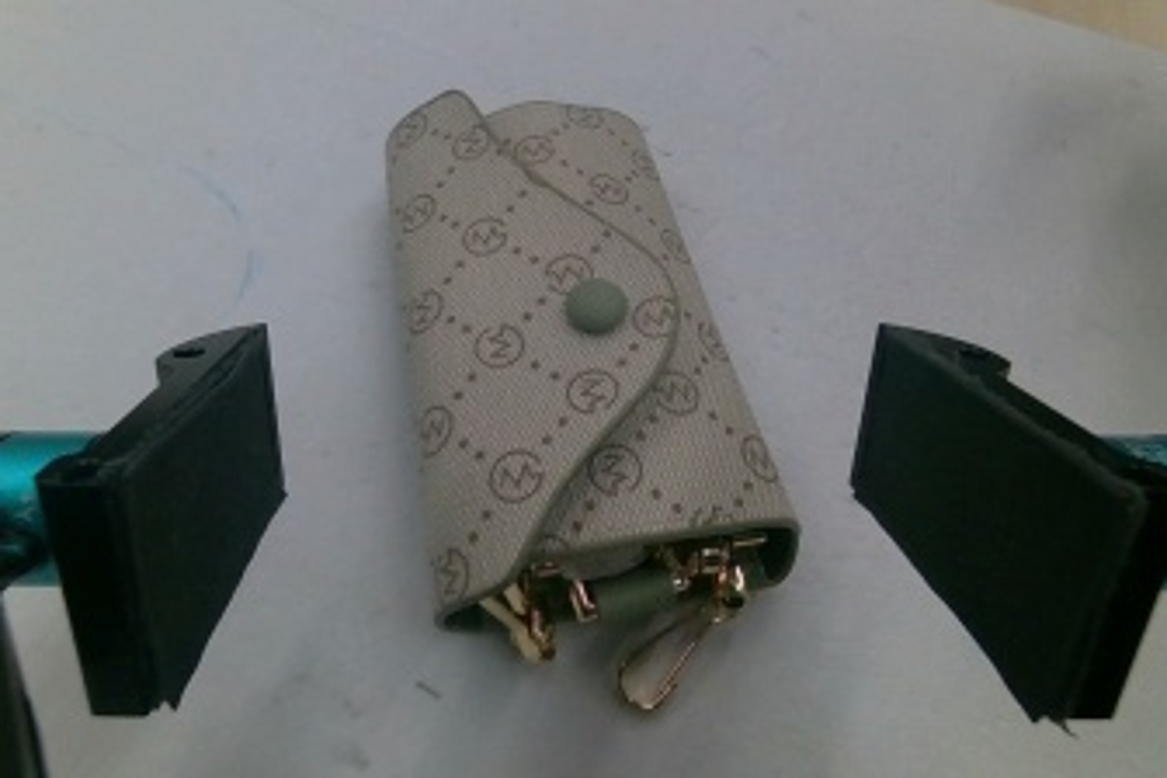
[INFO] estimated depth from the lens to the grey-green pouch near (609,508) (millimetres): 110
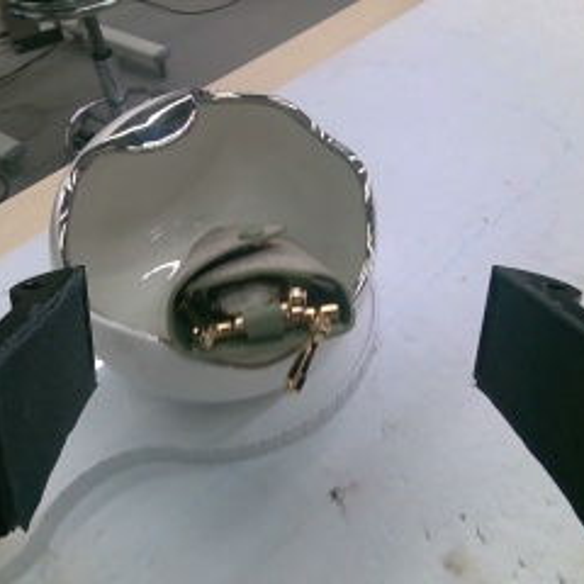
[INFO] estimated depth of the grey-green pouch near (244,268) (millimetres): 167
